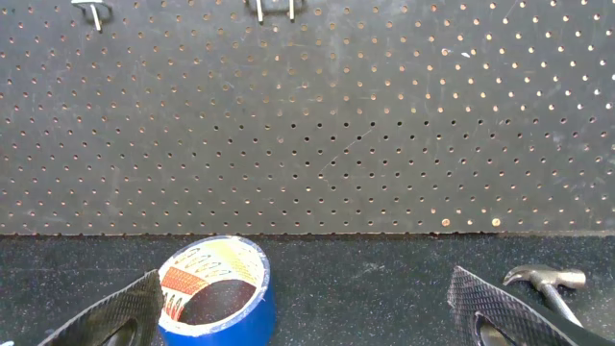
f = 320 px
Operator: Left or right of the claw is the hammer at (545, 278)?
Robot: Right.
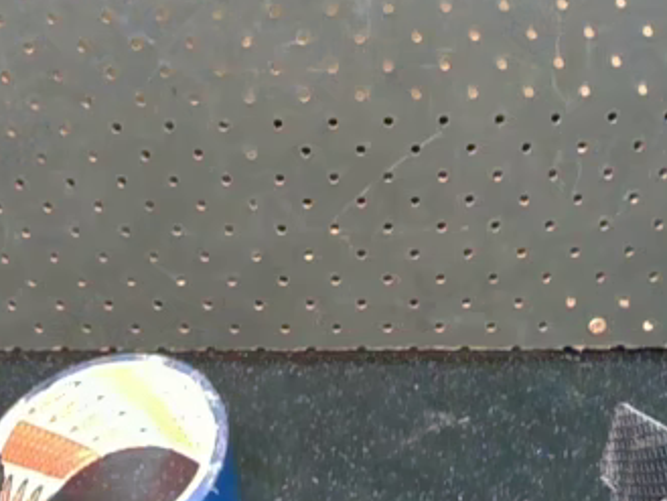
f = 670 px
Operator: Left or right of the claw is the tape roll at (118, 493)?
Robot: Left.
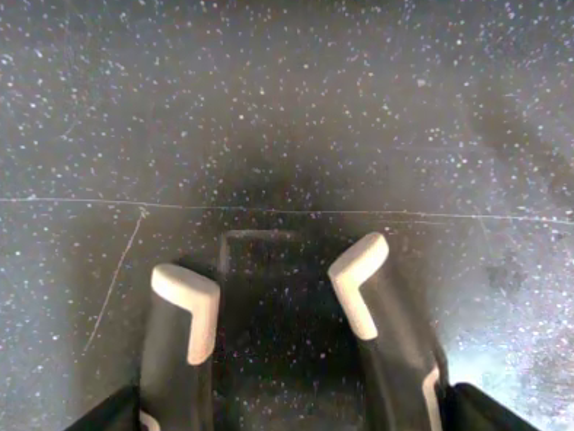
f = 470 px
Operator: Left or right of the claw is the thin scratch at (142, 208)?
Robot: Left.
